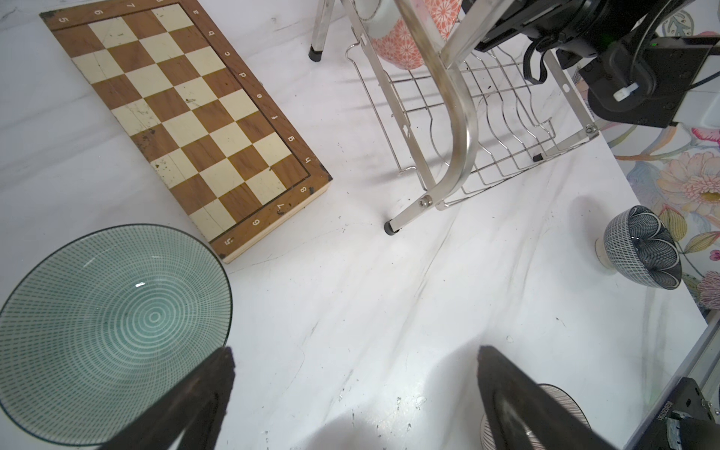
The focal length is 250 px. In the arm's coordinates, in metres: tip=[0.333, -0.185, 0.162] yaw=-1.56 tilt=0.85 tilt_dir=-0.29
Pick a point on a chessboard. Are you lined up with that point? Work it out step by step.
Chessboard: pixel (236, 164)
Spot straight below the gripper: (301, 333)
Gap right in the image ≈ -0.069 m
Gap up in the image ≈ 0.134 m
Image right, in the arm's axes = (cos(yaw), sin(yaw)) = (cos(-1.56), sin(-1.56)) = (0.011, -1.000)
Image up, in the arm's axes = (-sin(yaw), cos(yaw)) = (1.000, 0.011)
Move = gap right × image right + gap up × image up = -0.069 × (0.011, -1.000) + 0.134 × (1.000, 0.011) = (0.133, 0.070) m
Target = tip + move = (0.333, -0.185) + (0.133, 0.070) = (0.466, -0.115) m
Length of the move = √(0.133² + 0.070²) = 0.150 m
Lined up (within 0.02 m)? 0.150 ≥ 0.02, so no
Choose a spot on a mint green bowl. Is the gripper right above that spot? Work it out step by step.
Mint green bowl: pixel (118, 313)
Spot straight below the gripper: (301, 333)
Gap right in the image ≈ -0.133 m
Gap up in the image ≈ 0.017 m
Image right, in the arm's axes = (cos(yaw), sin(yaw)) = (cos(-1.56), sin(-1.56)) = (0.011, -1.000)
Image up, in the arm's axes = (-sin(yaw), cos(yaw)) = (1.000, 0.011)
Move = gap right × image right + gap up × image up = -0.133 × (0.011, -1.000) + 0.017 × (1.000, 0.011) = (0.016, 0.133) m
Target = tip + move = (0.333, -0.185) + (0.016, 0.133) = (0.349, -0.052) m
Length of the move = √(0.016² + 0.133²) = 0.134 m
Lined up (within 0.02 m)? 0.134 ≥ 0.02, so no
